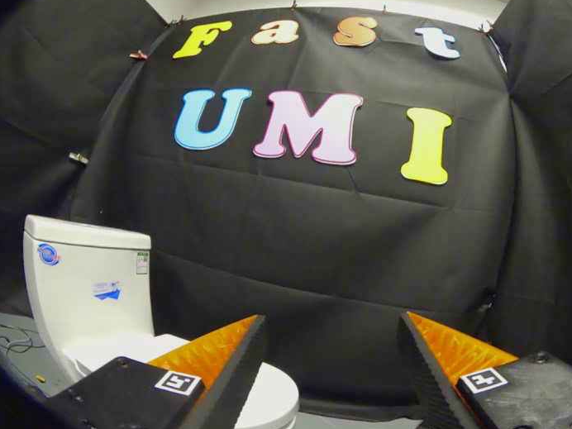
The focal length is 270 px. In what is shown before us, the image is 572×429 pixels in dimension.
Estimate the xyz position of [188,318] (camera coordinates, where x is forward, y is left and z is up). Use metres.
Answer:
(0.878, 0.372, -0.429)

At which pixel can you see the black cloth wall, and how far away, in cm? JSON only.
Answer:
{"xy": [329, 259], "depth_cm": 80.2}

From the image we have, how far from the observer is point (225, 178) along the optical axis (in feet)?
3.194

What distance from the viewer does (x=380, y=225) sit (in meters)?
0.790

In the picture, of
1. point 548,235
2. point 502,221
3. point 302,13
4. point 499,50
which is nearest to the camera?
point 548,235

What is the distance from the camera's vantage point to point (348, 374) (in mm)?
716

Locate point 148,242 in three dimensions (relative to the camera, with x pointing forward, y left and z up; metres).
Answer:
(0.671, 0.380, -0.089)

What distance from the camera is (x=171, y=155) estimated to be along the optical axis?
108.8cm

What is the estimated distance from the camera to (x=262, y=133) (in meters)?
0.980

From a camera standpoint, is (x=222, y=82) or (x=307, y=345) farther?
(x=222, y=82)

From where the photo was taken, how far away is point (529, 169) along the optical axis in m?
0.677

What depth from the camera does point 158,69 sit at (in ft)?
4.293

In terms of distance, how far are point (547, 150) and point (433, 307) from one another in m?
0.768

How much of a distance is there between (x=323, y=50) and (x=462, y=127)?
0.749 meters

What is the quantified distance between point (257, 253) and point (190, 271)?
0.882 ft

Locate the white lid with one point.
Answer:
(271,397)

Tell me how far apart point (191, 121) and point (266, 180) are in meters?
0.542

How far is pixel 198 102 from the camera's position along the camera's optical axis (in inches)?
44.65
